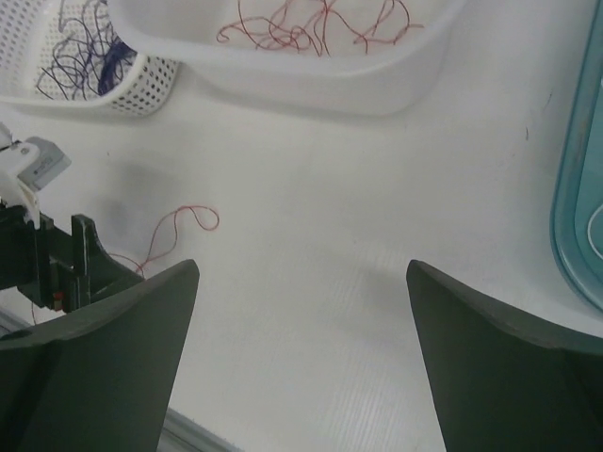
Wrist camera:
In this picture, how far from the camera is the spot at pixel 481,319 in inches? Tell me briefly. About 3.5 inches.
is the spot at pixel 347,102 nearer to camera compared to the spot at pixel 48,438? Nope
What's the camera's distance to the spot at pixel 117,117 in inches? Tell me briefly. Depth: 21.0 inches.
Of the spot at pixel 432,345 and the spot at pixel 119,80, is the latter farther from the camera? Yep
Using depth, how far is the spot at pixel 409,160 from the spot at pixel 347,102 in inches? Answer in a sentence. My estimate is 3.7 inches.
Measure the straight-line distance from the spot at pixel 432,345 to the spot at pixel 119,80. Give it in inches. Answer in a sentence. I get 22.7 inches.
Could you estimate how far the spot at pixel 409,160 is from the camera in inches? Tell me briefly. Roughly 15.5 inches.
